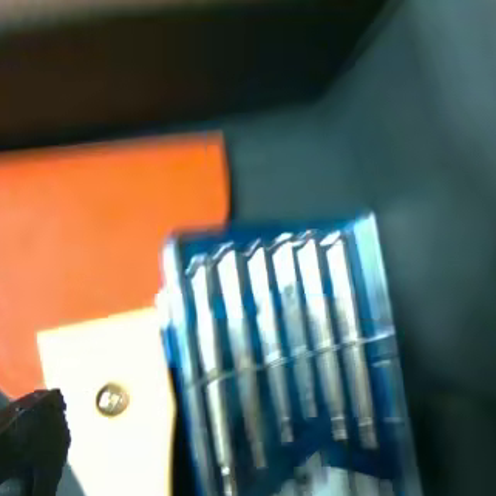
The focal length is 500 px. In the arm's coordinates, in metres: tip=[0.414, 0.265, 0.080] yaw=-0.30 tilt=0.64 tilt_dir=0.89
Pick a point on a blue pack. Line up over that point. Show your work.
Blue pack: pixel (281, 357)
Where the gripper would land: (238, 385)
Offset right in the picture ~ 0.015 m
Offset up in the picture ~ 0.009 m
Picture right, in the arm's axes = (cos(yaw), sin(yaw)) = (cos(-0.30), sin(-0.30)) = (0.955, -0.296)
Picture up, in the arm's axes = (-sin(yaw), cos(yaw)) = (0.296, 0.955)
Move = offset right * picture right + offset up * picture up = 0.015 * (0.955, -0.296) + 0.009 * (0.296, 0.955) = (0.017, 0.004) m
Target = tip + move = (0.414, 0.265) + (0.017, 0.004) = (0.431, 0.269) m
Distance to move = sqrt(0.017**2 + 0.004**2) = 0.017 m
Lined up already (within 0.02 m)? 0.017 < 0.02, so yes
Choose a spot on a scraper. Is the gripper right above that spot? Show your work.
Scraper: pixel (57, 237)
Where the gripper would land: (238, 385)
Offset right in the picture ~ -0.061 m
Offset up in the picture ~ 0.049 m
Picture right, in the arm's axes = (cos(yaw), sin(yaw)) = (cos(-0.30), sin(-0.30)) = (0.955, -0.296)
Picture up, in the arm's axes = (-sin(yaw), cos(yaw)) = (0.296, 0.955)
Move = offset right * picture right + offset up * picture up = -0.061 * (0.955, -0.296) + 0.049 * (0.296, 0.955) = (-0.044, 0.065) m
Target = tip + move = (0.414, 0.265) + (-0.044, 0.065) = (0.370, 0.330) m
Distance to move = sqrt((-0.044)**2 + 0.065**2) = 0.078 m
Lined up (within 0.02 m)? 0.078 >= 0.02, so no
